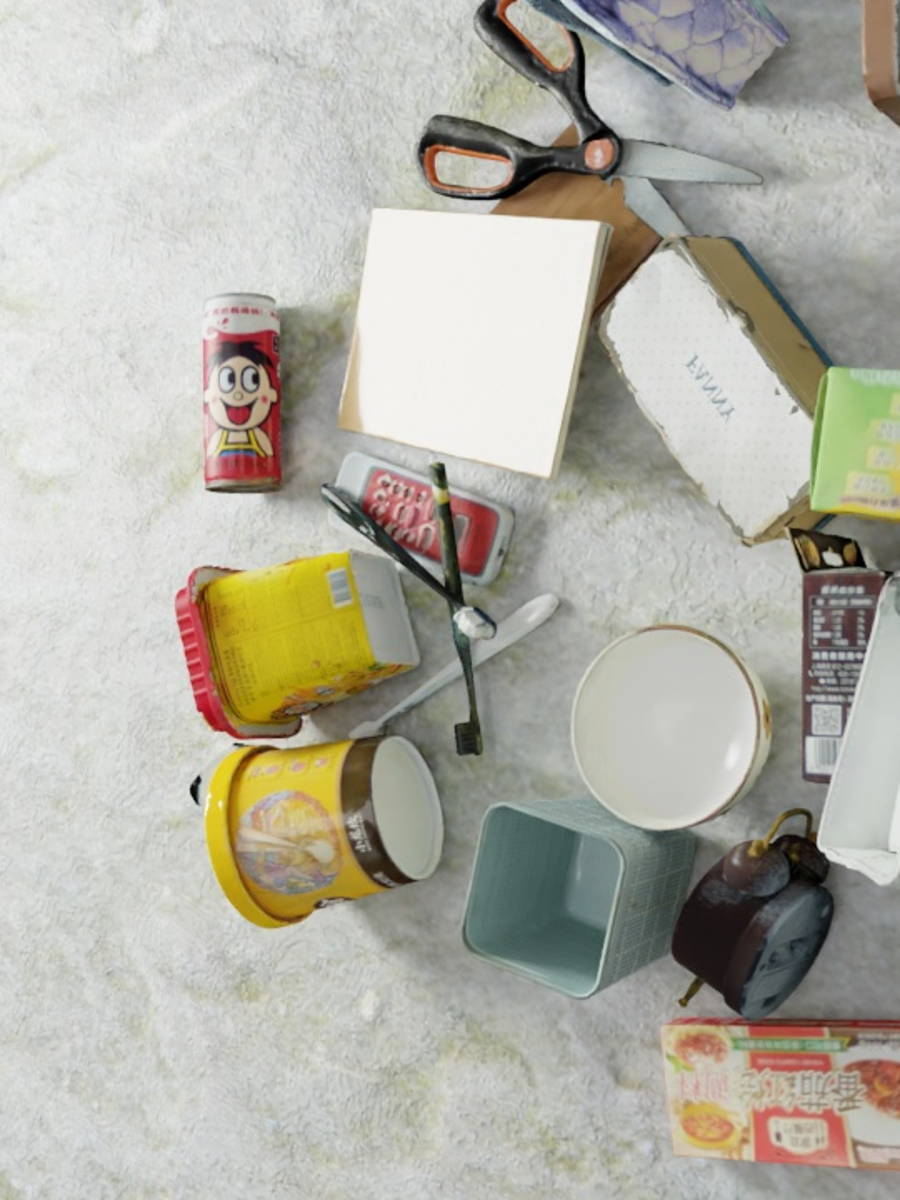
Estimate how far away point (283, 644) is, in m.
0.933
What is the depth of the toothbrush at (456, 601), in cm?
95.7
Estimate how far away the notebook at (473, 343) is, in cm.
95.0
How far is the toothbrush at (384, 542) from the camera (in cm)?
96.7
